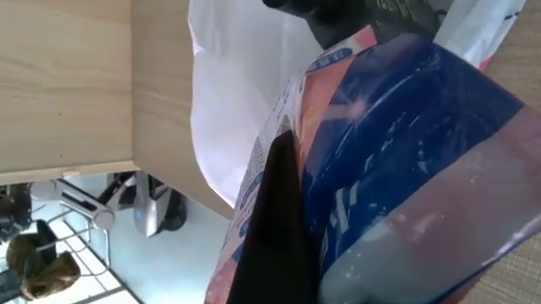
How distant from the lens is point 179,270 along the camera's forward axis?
1.976 metres

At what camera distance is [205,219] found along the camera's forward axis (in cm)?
175.0

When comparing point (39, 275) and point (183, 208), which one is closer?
point (183, 208)

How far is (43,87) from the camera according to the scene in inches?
18.60

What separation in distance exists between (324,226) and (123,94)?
541 mm

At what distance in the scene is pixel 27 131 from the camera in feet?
1.549

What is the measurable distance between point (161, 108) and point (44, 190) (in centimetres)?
126.1

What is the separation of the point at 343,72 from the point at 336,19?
8.1cm

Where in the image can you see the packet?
(409,187)

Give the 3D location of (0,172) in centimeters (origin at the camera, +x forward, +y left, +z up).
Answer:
(46.2, 37.2, -2.9)

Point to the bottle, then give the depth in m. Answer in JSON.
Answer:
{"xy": [357, 0], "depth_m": 0.152}

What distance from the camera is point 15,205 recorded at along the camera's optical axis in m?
1.181

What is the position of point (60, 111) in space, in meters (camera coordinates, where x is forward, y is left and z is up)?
(0.494, 0.306, 0.059)

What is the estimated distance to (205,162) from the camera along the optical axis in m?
0.266

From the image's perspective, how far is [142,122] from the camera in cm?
53.9

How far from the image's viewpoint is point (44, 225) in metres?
2.668

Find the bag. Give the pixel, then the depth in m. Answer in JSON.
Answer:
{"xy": [226, 103], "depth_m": 0.287}

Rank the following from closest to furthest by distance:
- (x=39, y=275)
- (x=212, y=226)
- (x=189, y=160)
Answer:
(x=189, y=160)
(x=212, y=226)
(x=39, y=275)

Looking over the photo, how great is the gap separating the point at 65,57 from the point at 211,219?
131.5cm

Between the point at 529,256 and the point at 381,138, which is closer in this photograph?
the point at 381,138
